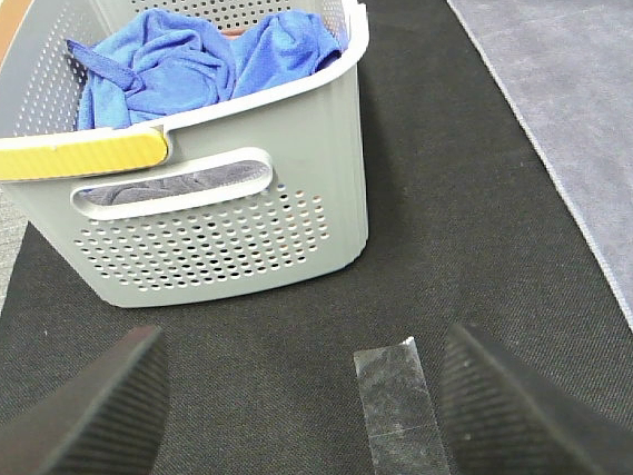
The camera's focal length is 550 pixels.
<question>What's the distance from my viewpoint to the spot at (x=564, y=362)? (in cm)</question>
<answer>37.4 cm</answer>
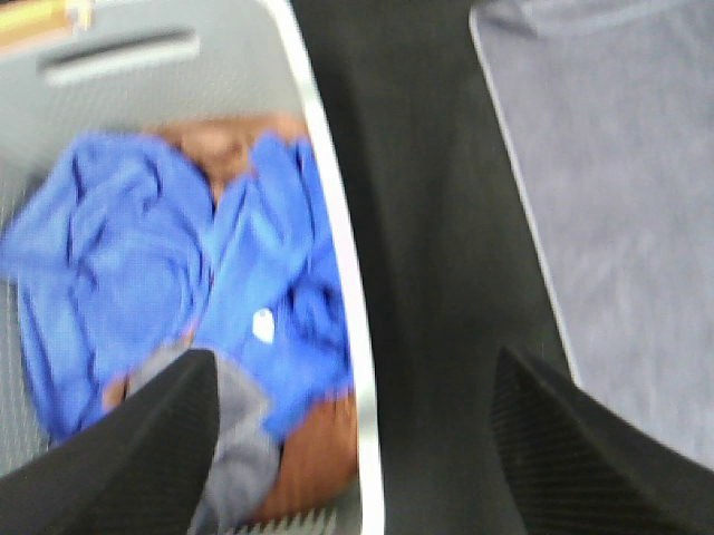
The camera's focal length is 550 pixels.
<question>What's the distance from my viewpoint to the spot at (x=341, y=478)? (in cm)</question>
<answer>38.0 cm</answer>
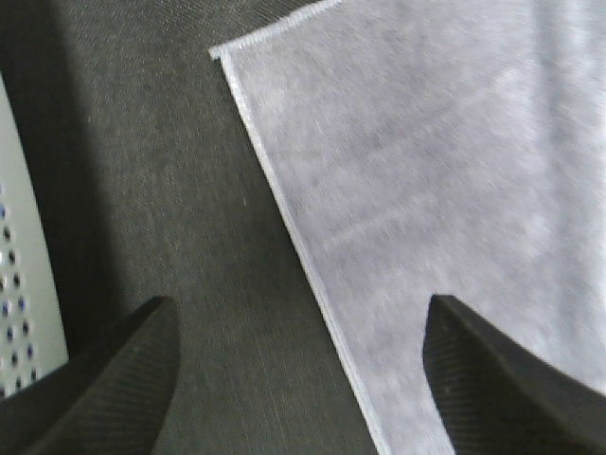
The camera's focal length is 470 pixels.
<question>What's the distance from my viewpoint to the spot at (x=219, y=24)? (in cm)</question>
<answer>23.9 cm</answer>
